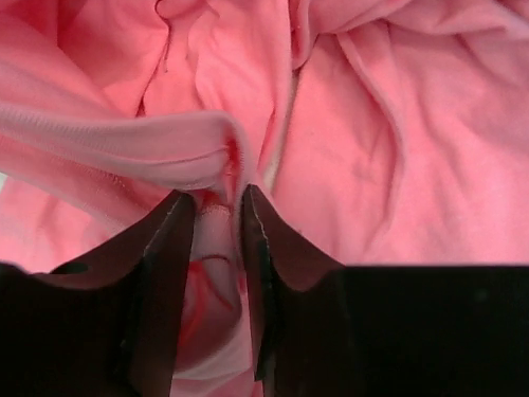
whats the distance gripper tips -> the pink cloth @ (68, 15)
11.6 cm in a straight line.
